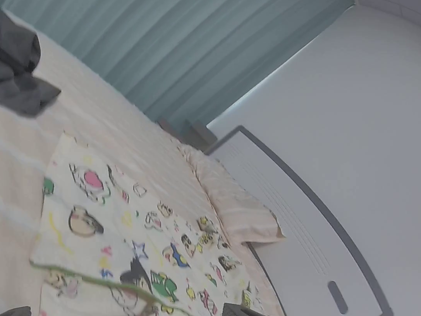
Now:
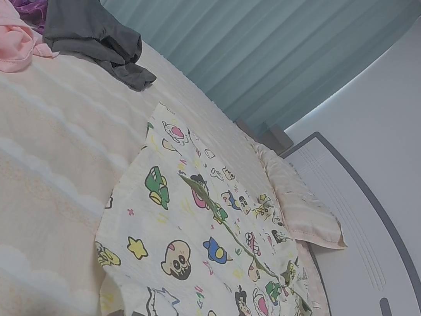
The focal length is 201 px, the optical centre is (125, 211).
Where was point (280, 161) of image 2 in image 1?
[208, 160]
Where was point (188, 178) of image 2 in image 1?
[118, 283]
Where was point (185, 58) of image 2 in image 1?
[102, 59]
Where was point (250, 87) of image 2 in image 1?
[170, 85]
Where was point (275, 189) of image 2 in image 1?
[209, 195]
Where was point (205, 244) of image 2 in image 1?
out of view
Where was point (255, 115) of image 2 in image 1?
[176, 114]
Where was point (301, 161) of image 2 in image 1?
[227, 155]
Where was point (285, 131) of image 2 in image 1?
[207, 126]
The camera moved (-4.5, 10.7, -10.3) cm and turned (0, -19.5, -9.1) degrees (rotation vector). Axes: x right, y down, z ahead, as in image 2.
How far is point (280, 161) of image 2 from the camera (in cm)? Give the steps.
Match in image 1: (208, 160)
Lens distortion: too large to triangulate
Depth ≈ 97.4 cm
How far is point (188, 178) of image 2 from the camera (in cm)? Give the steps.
Match in image 1: (118, 283)
Lens distortion: small
With the camera's turn undone = (118, 283) rotated by (0, 19.5, 9.1) degrees = (176, 289)
Disparity in y = 289 - 178 = 111 px
Pixels from centre = 289 - 211 = 78 px
Depth = (focal length × move down - pixels from centre × move ahead) / disparity = (201 × 10.7 - 78 × (-10.3)) / 111 = (2150.7 - (-803.4)) / 111 = 2954.1 / 111 = 26.6 cm
